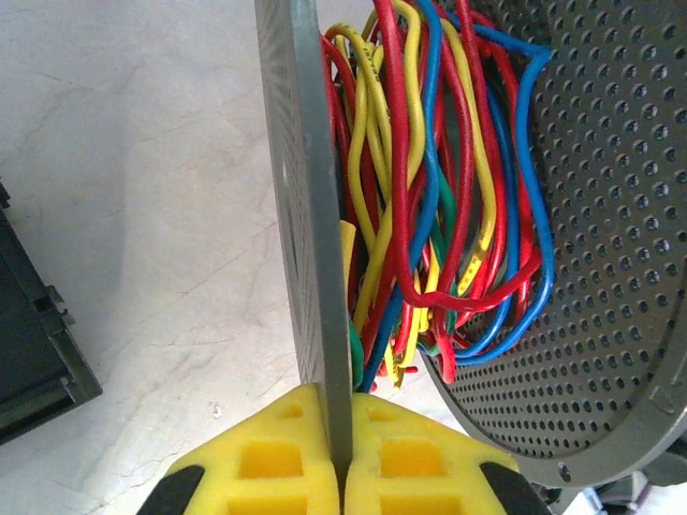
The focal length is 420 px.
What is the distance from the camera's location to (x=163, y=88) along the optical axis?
1.171 ft

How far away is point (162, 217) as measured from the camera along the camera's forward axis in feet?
1.085

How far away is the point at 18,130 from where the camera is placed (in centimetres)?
30.0

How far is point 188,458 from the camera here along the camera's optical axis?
0.216 ft

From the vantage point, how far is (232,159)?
14.53 inches

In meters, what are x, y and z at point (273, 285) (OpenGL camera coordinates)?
(-0.054, -0.023, -0.357)

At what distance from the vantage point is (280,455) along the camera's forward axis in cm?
7.1

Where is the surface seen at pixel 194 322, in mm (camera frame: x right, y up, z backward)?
(-109, -49, -322)

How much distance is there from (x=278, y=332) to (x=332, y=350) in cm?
29.6

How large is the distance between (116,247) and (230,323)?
0.102m

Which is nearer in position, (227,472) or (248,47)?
(227,472)

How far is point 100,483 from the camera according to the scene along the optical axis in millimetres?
271

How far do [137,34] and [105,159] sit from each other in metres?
0.122

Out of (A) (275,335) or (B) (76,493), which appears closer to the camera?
(B) (76,493)

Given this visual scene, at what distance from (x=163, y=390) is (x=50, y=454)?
0.074 m

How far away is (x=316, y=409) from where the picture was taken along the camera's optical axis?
8.0cm

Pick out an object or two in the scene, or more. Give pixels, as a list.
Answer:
- spool flange (305, 215)
- cables (429, 193)

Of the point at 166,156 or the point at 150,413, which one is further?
the point at 166,156
